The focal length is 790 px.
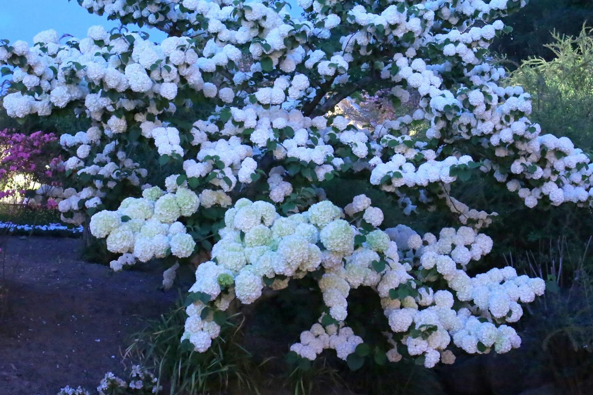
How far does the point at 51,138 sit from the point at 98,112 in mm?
934

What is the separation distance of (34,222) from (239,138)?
491cm

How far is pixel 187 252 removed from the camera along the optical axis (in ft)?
11.9

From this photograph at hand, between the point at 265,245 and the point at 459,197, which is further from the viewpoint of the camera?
the point at 459,197

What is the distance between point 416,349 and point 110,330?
2017 mm

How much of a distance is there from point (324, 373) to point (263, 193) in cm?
109

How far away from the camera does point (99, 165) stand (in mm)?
4797

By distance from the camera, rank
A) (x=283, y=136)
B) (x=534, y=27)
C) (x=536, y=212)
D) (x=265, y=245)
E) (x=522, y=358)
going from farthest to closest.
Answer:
(x=534, y=27) → (x=536, y=212) → (x=522, y=358) → (x=283, y=136) → (x=265, y=245)

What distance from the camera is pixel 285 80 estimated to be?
4263mm

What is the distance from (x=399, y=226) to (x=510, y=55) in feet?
59.9

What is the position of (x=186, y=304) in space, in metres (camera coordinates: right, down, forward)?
(-0.60, 0.59, 4.35)

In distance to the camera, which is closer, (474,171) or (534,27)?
(474,171)

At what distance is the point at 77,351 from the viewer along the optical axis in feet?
14.7

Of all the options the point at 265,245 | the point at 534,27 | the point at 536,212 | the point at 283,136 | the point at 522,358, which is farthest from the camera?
the point at 534,27

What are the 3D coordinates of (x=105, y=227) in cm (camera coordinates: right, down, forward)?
(-89, 14, 369)

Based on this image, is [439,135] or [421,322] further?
[439,135]

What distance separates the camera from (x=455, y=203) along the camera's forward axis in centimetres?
470

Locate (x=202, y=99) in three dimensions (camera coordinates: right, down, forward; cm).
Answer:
(-51, -53, 426)

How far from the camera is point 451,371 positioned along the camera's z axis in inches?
223

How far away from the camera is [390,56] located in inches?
186

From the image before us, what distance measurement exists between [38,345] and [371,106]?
28.7 feet

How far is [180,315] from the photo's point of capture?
4.59m

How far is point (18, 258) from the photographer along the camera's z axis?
6.14 metres
